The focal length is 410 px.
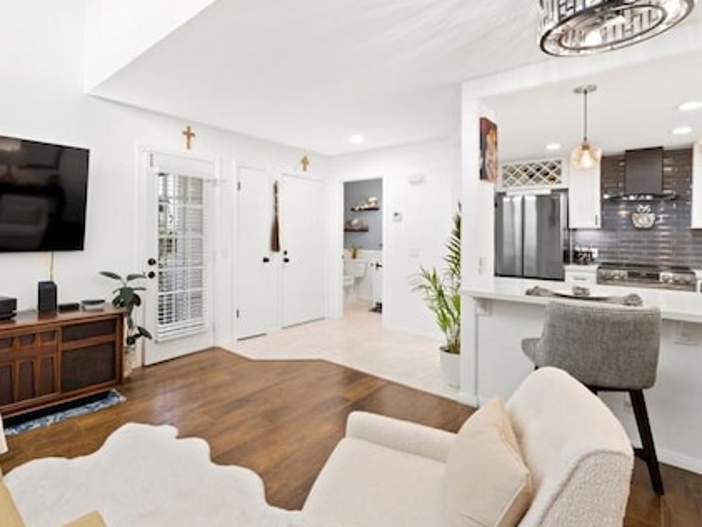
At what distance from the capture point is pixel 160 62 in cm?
253

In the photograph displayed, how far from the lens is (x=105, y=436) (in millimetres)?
2281

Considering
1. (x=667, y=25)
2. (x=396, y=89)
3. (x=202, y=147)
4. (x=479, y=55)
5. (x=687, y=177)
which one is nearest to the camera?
(x=667, y=25)

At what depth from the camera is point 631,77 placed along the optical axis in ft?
9.25

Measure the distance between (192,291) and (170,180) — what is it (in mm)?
1145

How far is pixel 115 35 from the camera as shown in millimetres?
2646

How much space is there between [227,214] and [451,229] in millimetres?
2557

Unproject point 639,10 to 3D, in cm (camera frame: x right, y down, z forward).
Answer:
(102, -93, 165)

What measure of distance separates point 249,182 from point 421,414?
3062 millimetres

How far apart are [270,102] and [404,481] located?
3.07m

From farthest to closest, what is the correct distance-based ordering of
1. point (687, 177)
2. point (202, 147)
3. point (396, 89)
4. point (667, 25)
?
point (687, 177) → point (202, 147) → point (396, 89) → point (667, 25)

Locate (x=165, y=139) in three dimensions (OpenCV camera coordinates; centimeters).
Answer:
(-182, -121, 367)

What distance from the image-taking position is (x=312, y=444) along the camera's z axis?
241cm

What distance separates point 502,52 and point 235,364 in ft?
10.5

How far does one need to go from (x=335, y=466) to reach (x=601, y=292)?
7.37 ft

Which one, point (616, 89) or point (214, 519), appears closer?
point (214, 519)

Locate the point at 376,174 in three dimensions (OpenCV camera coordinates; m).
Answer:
(0.27, -1.20, 5.51)

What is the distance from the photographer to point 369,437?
157cm

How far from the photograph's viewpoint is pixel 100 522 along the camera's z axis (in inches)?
34.7

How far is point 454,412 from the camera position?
2.99 meters

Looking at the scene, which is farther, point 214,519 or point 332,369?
point 332,369

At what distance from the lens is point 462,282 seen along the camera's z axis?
318 cm

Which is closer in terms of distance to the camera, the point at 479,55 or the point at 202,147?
the point at 479,55
